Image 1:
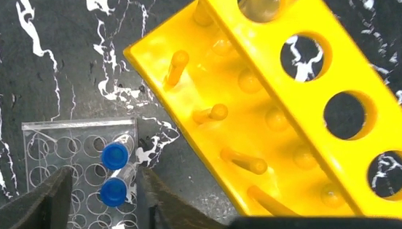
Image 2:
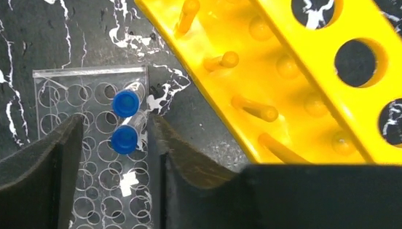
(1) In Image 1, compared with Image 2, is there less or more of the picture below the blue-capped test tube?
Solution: less
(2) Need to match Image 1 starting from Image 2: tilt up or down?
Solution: up
